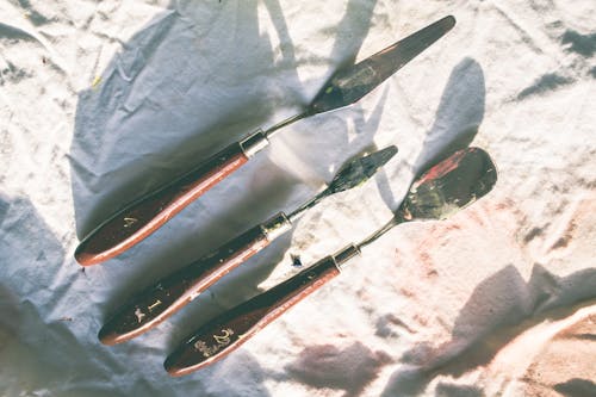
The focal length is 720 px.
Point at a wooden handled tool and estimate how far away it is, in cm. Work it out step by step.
Pixel: (243, 149)
Opposite edges: (75, 256), (454, 20)
Size in pixels = √((454 − 75)² + (256 − 20)²) = 446 px
Physical size ≈ 22.9 cm
Depth = focal length × physical size ÷ size in pixels = 720 × 22.9 ÷ 446 = 37.0 cm
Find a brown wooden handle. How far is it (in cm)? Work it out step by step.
Pixel: (163, 203)
Opposite edges: (78, 260), (264, 136)
Size in pixels = √((264 − 78)² + (260 − 136)²) = 224 px
Physical size ≈ 11.4 cm
Depth = focal length × physical size ÷ size in pixels = 720 × 11.4 ÷ 224 = 36.6 cm
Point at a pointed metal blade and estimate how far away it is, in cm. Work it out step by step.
Pixel: (377, 68)
Opposite edges: (309, 110), (454, 18)
Size in pixels = √((454 − 309)² + (110 − 18)²) = 172 px
Physical size ≈ 9.4 cm
Depth = focal length × physical size ÷ size in pixels = 720 × 9.4 ÷ 172 = 39.3 cm
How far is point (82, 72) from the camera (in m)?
0.397
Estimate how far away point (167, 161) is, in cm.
40.2
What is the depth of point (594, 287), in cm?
41.0
